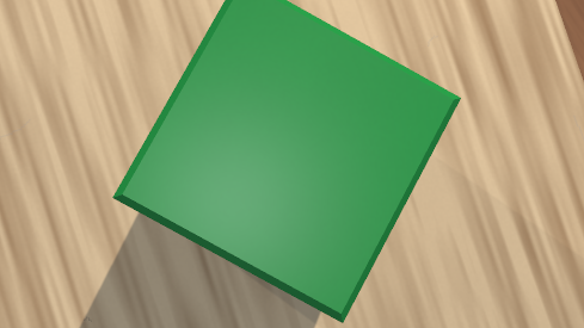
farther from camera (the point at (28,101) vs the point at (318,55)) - The point at (28,101)
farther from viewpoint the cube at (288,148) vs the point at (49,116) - The point at (49,116)
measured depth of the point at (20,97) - 13.5 cm
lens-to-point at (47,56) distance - 13.6 cm
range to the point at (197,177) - 9.7 cm
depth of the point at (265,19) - 10.0 cm
